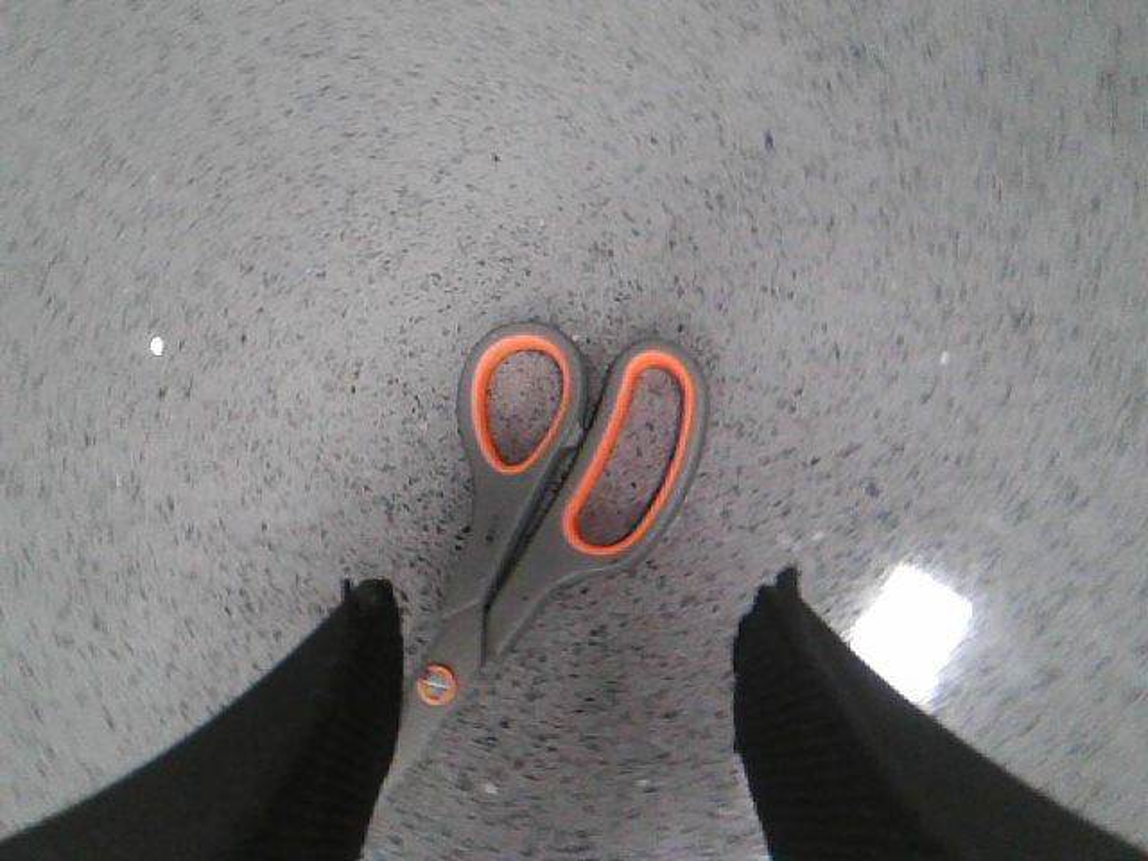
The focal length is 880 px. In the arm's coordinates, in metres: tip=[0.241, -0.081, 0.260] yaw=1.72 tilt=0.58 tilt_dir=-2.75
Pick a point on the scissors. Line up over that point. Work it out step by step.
Scissors: pixel (528, 547)
Where the gripper would land: (632, 611)
Offset right in the picture ~ -0.030 m
Offset up in the picture ~ 0.017 m
Picture right, in the arm's axes = (cos(yaw), sin(yaw)) = (cos(1.72), sin(1.72)) = (-0.149, 0.989)
Picture up, in the arm's axes = (-sin(yaw), cos(yaw)) = (-0.989, -0.149)
Move = offset right * picture right + offset up * picture up = -0.030 * (-0.149, 0.989) + 0.017 * (-0.989, -0.149) = (-0.012, -0.032) m
Goal = tip + move = (0.241, -0.081) + (-0.012, -0.032) = (0.229, -0.113) m
Length of the move = sqrt((-0.012)**2 + (-0.032)**2) = 0.034 m
Lined up before moving (within 0.02 m)? 0.034 >= 0.02, so no
